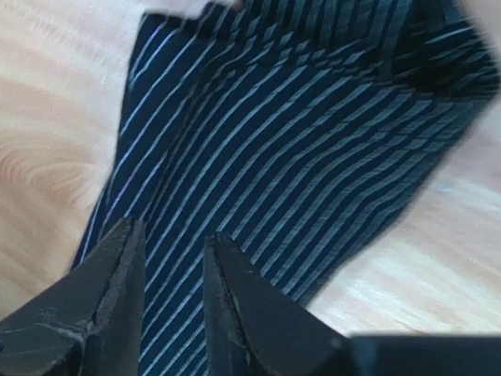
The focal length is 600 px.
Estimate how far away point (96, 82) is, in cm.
23.2
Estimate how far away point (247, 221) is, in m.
0.23
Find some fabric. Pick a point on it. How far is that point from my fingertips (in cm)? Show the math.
Where the fingertips would meet: at (171, 239), depth ≈ 14.9 cm
Fabric: at (308, 93), depth ≈ 20.4 cm
Ahead = object depth - fingertip depth = 20.4 - 14.9 = 5.5 cm
Right of the fingertips ≈ 4.6 cm
Down from the fingertips ≈ -4.3 cm
Distance = sqrt(ahead^2 + right^2 + down^2) = sqrt(5.5^2 + 4.6^2 + (-4.3)^2) = 8.4 cm
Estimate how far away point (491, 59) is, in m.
0.18
